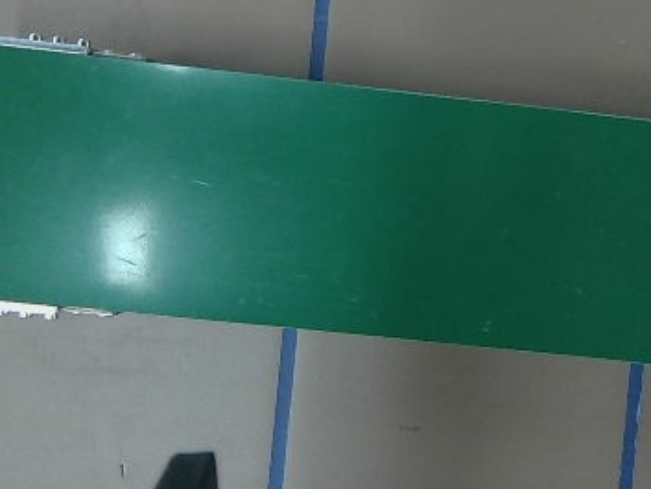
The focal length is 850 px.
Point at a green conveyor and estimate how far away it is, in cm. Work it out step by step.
Location: (111, 185)
Endpoints: (457, 342), (479, 101)
Size in the image = √((479 - 457)² + (342 - 101)²) = 242 px
Physical size ≈ 14.6 cm
Depth = focal length × physical size / size in the image = 850 × 14.6 / 242 = 51.3 cm
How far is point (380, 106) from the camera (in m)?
0.516
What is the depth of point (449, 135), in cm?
51.8
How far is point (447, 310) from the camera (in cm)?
51.5
